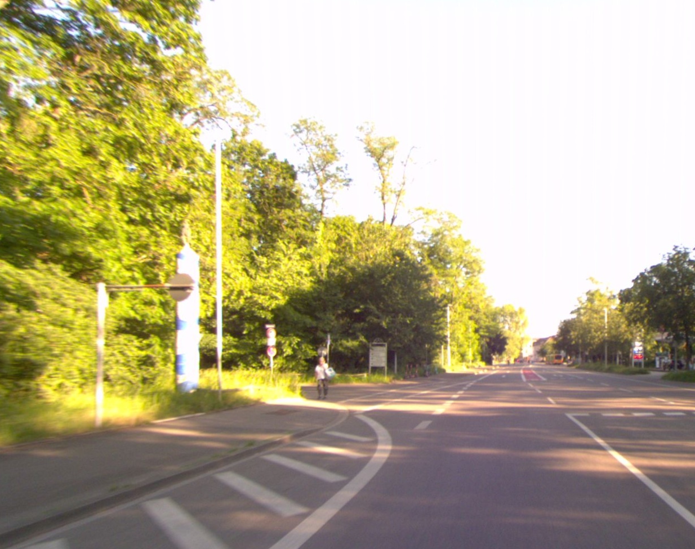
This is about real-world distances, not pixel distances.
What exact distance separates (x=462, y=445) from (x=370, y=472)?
2447 millimetres

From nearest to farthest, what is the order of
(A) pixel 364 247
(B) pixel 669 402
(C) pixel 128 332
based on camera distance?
(B) pixel 669 402 → (C) pixel 128 332 → (A) pixel 364 247

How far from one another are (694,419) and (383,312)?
1015 inches

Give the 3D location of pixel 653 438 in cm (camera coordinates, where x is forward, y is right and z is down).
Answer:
(879, 606, 318)

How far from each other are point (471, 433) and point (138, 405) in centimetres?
831

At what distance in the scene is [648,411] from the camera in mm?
13232

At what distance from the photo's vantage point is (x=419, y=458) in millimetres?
8404

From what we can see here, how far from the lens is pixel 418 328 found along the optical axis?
38.8 metres

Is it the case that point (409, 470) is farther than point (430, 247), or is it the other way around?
point (430, 247)

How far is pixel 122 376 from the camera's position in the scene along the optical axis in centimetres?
1882

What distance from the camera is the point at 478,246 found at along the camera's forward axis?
240 ft

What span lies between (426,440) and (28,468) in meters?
6.35

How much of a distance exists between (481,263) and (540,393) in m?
51.9

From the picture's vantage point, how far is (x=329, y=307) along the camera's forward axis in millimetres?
36202

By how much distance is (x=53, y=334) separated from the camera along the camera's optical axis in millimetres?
13993

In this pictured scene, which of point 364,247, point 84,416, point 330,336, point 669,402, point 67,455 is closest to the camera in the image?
point 67,455

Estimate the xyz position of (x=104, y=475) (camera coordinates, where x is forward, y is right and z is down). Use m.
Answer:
(8.35, -3.34, 2.94)

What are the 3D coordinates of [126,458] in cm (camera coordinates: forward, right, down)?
(964, -351, 313)

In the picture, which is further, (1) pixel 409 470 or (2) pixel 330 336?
(2) pixel 330 336

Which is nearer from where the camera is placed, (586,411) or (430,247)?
(586,411)

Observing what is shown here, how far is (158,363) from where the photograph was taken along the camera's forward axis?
2141cm

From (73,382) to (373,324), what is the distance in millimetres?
23231

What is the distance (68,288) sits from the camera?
54.6ft
